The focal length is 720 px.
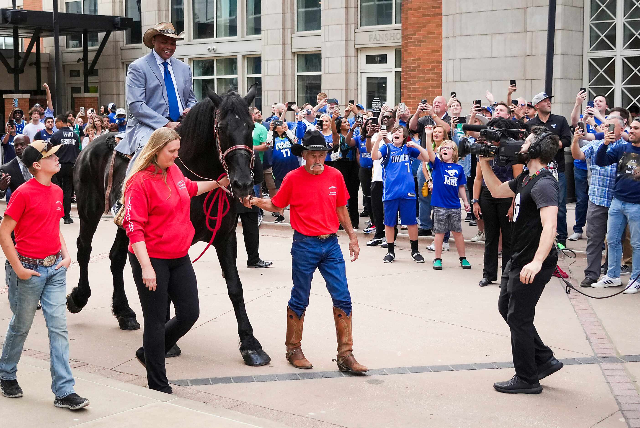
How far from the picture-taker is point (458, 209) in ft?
33.2

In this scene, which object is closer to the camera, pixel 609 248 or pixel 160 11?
pixel 609 248

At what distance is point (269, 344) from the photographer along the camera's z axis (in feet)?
21.9

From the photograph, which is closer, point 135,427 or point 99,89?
point 135,427

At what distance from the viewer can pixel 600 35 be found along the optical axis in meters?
15.8

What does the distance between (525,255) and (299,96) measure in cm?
1857

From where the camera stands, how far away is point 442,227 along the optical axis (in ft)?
33.1

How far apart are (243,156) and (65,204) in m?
10.4

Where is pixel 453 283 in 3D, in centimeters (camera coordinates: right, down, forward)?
(170, 88, 916)

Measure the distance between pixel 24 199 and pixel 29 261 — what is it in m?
0.43

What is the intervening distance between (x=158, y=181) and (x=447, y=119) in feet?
29.3

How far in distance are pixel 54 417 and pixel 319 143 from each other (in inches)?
112

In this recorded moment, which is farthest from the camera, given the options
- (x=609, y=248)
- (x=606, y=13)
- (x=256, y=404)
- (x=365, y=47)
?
(x=365, y=47)

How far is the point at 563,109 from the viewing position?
15656 millimetres

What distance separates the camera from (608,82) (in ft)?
51.9

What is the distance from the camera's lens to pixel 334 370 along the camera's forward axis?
598cm

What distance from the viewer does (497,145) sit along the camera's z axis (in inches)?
223

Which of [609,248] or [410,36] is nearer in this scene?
[609,248]

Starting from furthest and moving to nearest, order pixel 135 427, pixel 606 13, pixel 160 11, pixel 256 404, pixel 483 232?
1. pixel 160 11
2. pixel 606 13
3. pixel 483 232
4. pixel 256 404
5. pixel 135 427

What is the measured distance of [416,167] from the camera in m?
13.0

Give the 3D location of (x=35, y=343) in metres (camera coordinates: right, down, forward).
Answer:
(-2.70, 1.23, 6.79)

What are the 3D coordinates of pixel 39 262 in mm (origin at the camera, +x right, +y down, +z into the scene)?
(-1940, 334, 4949)

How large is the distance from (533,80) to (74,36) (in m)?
21.1
